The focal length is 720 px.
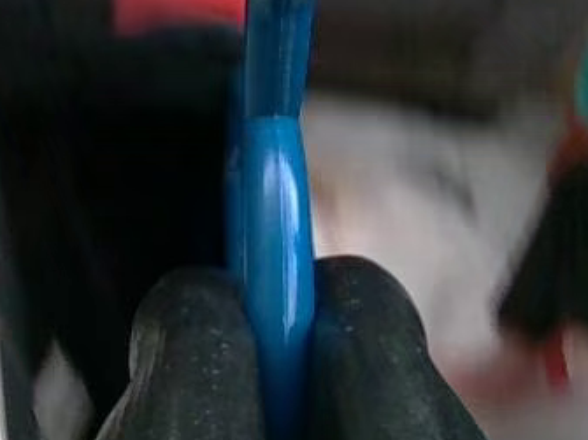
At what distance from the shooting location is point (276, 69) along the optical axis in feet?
0.30

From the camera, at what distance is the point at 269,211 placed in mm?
90

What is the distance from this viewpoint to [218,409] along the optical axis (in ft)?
0.21

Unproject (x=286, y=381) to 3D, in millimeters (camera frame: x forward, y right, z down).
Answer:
(82, -1, 19)

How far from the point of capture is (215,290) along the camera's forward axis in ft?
0.28

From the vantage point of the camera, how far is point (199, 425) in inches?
2.33

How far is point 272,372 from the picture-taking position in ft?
0.27

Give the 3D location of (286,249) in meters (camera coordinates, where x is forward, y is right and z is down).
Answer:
(0.089, -0.001, 0.004)

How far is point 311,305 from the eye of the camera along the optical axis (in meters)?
0.09

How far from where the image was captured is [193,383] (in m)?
0.06

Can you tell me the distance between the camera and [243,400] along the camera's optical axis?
0.07 m

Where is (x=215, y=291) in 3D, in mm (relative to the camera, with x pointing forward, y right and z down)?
(85, -10, 9)
